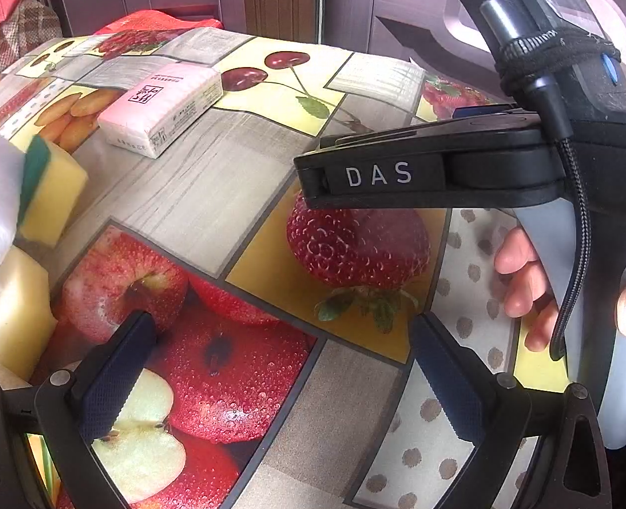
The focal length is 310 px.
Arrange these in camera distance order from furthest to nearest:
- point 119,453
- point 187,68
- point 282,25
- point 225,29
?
point 225,29, point 282,25, point 187,68, point 119,453

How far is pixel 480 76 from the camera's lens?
1.271 feet

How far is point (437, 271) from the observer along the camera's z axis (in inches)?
5.14

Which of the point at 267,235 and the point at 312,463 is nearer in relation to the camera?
the point at 312,463

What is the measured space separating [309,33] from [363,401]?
1.411 feet

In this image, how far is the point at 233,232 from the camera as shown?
0.132 m

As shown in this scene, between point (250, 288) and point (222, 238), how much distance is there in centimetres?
2.8

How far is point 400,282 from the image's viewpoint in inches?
4.99

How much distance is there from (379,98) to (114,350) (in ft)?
0.689

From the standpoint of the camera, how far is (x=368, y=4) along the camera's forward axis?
0.365 meters

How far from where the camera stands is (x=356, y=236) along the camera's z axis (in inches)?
5.35

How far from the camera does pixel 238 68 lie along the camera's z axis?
0.209 metres

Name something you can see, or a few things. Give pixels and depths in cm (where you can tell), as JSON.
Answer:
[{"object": "green backing", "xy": [33, 175]}, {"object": "pink tissue pack", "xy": [160, 107], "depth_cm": 14.3}, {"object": "tabletop", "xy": [207, 186], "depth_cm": 14.5}, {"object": "pale yellow sponge", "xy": [21, 310]}]

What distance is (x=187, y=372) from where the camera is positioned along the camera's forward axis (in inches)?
3.95

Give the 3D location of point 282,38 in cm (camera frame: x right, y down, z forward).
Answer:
(-3.7, -31.1, 36.3)

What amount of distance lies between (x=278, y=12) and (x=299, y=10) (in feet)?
0.107

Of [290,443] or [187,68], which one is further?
[187,68]

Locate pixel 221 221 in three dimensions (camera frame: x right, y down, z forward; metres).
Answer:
(-0.042, -0.015, 0.135)
